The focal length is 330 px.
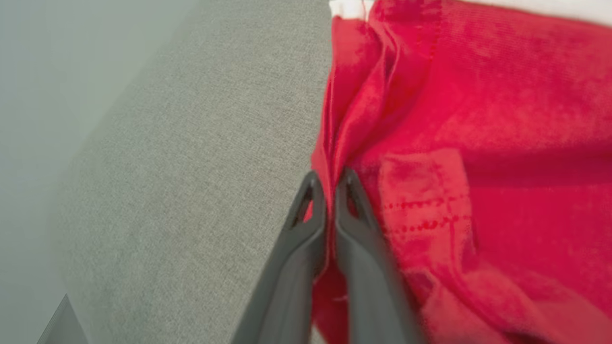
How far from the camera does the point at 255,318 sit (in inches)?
2.42

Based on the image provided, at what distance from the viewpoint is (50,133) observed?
0.656m

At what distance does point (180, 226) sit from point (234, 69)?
15.1 centimetres

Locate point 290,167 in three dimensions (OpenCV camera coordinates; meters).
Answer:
(-0.010, -0.002, 0.216)

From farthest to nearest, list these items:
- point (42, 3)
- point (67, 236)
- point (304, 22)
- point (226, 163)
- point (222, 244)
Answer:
point (42, 3)
point (67, 236)
point (304, 22)
point (226, 163)
point (222, 244)

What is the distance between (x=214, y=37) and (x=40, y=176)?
53.1 centimetres

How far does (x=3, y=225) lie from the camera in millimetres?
626

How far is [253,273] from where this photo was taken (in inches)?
7.81

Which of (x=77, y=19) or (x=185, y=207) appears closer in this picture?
(x=185, y=207)

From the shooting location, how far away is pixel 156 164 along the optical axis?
0.303m

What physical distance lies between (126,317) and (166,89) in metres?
0.229

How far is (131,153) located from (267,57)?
6.69 inches

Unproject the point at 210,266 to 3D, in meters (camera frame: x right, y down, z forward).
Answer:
(-0.061, 0.061, 0.219)

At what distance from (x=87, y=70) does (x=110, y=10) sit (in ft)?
0.445

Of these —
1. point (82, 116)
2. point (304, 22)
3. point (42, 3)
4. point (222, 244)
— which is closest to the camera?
point (222, 244)

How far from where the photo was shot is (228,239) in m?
0.219

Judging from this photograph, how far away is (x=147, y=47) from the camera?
75.1 centimetres

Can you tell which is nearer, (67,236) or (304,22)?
(304,22)

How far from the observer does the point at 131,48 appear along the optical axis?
731 mm

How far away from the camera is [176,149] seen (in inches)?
11.65

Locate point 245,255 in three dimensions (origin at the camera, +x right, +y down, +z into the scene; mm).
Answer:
(-36, 51, 207)

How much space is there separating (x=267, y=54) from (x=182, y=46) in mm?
170
